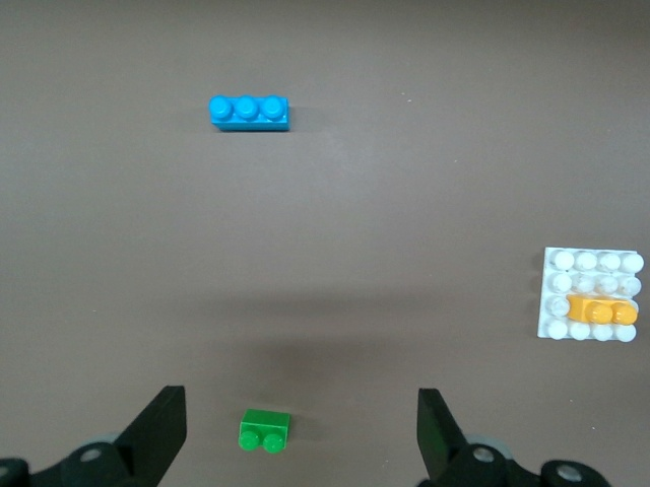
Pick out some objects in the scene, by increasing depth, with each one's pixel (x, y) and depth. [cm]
- blue toy brick: [244, 113]; 47.0 cm
- orange toy brick: [595, 309]; 49.7 cm
- green toy brick: [268, 429]; 51.3 cm
- white toy brick plate: [586, 293]; 52.9 cm

